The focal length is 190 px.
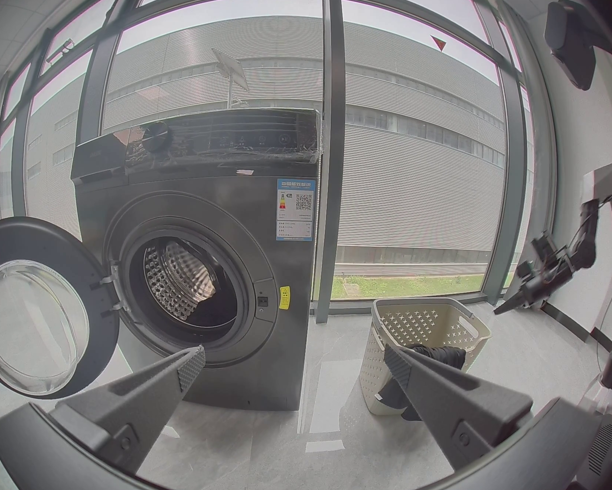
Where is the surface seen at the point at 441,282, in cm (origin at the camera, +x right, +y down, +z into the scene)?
(99.0, 26.5, 122.9)

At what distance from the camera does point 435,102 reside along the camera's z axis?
86.0 cm

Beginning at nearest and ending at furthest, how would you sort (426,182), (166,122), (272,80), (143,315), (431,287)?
(166,122) < (143,315) < (272,80) < (426,182) < (431,287)

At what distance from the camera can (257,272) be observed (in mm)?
373

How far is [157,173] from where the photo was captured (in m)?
0.28

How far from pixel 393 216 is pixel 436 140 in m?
0.54

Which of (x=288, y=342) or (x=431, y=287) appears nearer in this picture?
(x=288, y=342)

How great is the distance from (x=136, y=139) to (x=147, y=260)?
12.30 inches

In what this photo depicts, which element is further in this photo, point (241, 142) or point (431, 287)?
point (431, 287)

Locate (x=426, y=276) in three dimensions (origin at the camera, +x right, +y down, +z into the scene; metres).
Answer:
(0.833, 0.212, 1.196)

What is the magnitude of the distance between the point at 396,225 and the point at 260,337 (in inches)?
37.61

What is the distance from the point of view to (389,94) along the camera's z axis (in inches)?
32.64

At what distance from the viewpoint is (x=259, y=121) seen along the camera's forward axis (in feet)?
0.95

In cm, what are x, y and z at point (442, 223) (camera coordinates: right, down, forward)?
(87.1, -14.0, 108.7)

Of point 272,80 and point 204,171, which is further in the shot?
point 272,80

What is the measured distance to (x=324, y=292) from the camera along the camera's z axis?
3.217 feet

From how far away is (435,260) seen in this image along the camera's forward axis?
45.96 inches

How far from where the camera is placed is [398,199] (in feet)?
3.31

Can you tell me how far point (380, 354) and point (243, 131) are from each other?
645 millimetres

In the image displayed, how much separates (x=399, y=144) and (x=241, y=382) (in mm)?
1253

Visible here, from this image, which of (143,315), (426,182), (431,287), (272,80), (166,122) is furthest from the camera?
(431,287)

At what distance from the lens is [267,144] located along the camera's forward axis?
0.29 metres

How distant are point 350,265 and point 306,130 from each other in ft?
2.96
